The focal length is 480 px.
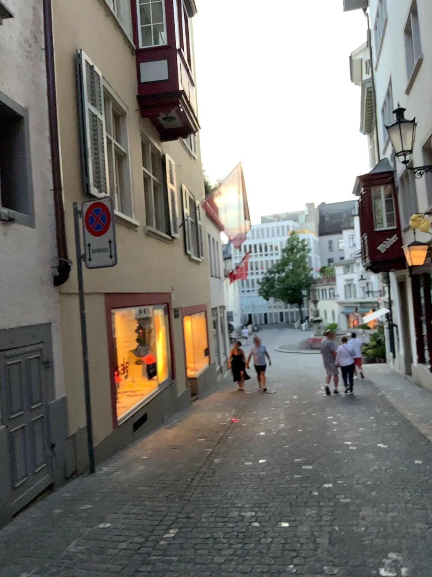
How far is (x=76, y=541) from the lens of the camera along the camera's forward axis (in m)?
3.60

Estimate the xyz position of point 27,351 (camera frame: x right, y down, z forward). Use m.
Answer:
(-1.76, 0.65, 4.53)

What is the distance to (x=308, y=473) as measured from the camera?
4918mm

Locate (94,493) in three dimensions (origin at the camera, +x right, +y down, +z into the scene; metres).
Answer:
(-1.18, 2.06, 4.73)

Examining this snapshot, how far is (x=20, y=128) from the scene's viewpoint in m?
4.39

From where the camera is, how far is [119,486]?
16.1ft

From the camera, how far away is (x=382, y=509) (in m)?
3.91

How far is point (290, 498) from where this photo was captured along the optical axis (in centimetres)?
425

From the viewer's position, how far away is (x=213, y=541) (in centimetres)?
348

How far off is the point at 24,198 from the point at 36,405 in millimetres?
1978

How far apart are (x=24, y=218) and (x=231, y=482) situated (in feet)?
10.6

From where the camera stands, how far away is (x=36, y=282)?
4664mm

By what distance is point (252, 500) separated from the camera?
4.27 metres

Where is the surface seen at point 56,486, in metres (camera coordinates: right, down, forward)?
(-1.64, 2.11, 4.98)
